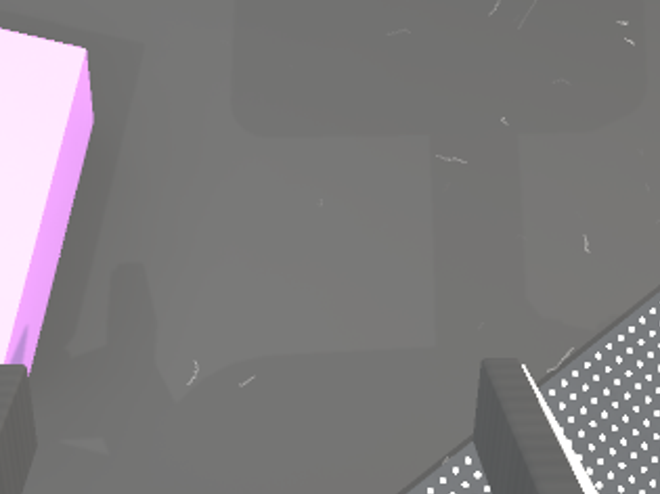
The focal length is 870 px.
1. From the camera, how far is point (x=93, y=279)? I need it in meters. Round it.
around 0.21 meters
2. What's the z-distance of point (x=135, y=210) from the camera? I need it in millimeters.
around 215 millimeters
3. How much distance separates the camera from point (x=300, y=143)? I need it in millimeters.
around 228 millimeters
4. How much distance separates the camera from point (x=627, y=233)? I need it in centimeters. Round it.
around 25 centimeters
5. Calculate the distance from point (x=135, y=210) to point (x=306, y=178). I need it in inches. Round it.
around 2 inches
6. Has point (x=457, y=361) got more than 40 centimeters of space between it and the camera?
nope
